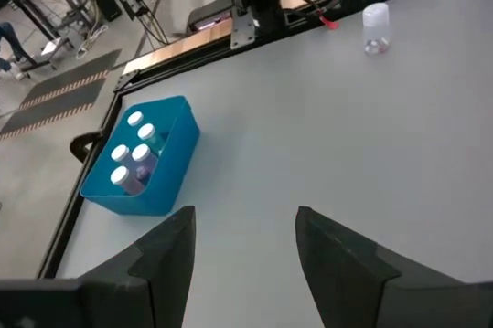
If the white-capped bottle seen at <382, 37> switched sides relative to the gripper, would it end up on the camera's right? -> No.
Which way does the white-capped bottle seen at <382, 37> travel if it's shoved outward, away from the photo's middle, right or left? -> Right.
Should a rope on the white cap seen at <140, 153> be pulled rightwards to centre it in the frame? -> Yes.
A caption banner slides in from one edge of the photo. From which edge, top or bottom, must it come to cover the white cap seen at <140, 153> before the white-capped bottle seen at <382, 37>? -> Bottom.
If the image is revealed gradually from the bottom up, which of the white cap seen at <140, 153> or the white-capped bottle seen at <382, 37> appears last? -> The white-capped bottle.
